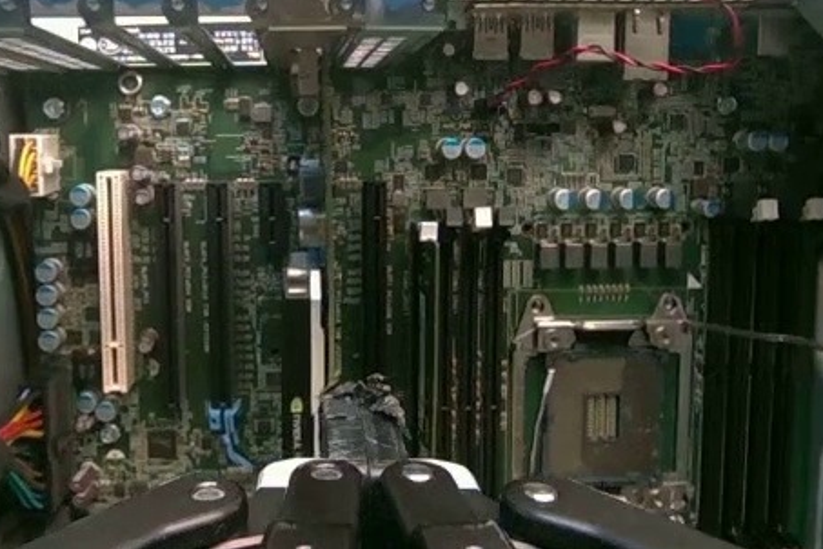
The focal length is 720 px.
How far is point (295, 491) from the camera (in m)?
0.105
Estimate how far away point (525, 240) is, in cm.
29.1
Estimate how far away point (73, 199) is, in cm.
27.7
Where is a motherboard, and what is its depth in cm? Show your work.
Position in the image: (431, 226)
Edge pixels: (36, 252), (708, 267)
Apparent span = sqrt((708 - 36)^2 + (267 - 252)^2) = 672 px
Real span: about 27.5 cm
Depth = focal length * real span / apparent span = 720 * 27.5 / 672 = 29.5 cm
